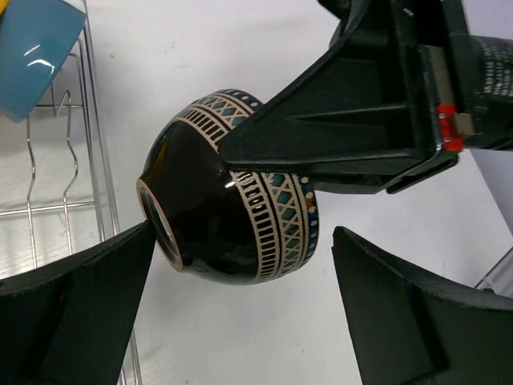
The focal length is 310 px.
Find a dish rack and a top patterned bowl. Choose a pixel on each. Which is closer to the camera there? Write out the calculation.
Dish rack: pixel (58, 204), depth ≈ 33.0 cm
Top patterned bowl: pixel (243, 228), depth ≈ 13.6 cm
Compare the depths: 13.6 < 33.0
Answer: top patterned bowl
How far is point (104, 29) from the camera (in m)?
0.392
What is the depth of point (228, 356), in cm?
36.7
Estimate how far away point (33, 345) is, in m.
0.070
